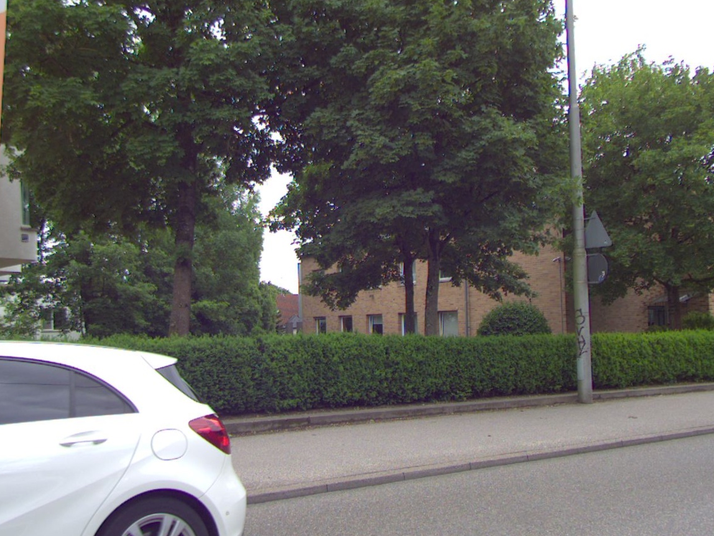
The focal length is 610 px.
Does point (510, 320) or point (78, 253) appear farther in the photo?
point (78, 253)

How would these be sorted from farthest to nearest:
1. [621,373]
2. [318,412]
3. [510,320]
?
[510,320] > [621,373] > [318,412]

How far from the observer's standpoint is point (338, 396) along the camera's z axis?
1032 cm

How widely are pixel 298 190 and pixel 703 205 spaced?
1257cm

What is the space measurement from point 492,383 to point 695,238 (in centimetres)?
1765

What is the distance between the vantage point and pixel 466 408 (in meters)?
11.5

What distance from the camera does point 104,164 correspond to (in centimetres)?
1557

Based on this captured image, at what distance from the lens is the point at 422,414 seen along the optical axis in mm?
10695

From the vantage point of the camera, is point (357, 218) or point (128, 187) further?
point (128, 187)

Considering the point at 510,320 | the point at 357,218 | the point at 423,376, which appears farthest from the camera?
the point at 510,320

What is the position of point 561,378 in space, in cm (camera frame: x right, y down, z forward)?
(443, 236, 1409)

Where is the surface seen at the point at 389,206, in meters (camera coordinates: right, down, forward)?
(0.57, -1.10, 11.78)

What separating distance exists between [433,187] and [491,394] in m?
4.17

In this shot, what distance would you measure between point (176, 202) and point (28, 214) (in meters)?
22.1

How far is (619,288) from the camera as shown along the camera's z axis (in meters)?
26.2

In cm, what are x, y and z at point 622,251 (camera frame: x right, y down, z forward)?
(882, -47, 2207)

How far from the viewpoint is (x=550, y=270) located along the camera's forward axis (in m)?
26.6

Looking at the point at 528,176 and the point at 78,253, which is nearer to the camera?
the point at 528,176

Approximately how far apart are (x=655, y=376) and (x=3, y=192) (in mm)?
19299

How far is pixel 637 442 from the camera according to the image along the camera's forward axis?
9154mm

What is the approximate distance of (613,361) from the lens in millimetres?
15053

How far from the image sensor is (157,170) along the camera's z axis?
46.1 ft

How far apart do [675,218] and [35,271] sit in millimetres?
28044
